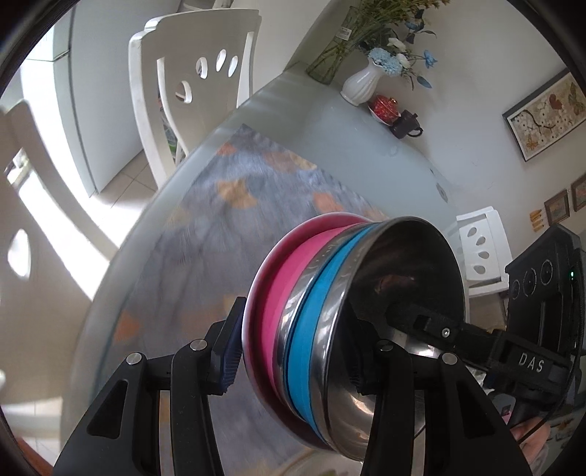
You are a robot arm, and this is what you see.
Query: What's the length of the vector from point (226, 343) to the vase at (361, 86)? Report lengths in mm. It may not be in the frame, in which case answer skip.
Result: 648 mm
Query: What distance is point (237, 278) from the camera at? Report lengths in mm.
Result: 214 mm
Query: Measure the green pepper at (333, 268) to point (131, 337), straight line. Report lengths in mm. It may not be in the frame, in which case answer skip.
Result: skip
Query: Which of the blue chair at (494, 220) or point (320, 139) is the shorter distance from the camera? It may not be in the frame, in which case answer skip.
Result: skip
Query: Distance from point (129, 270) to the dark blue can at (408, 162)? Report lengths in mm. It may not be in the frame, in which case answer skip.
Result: skip
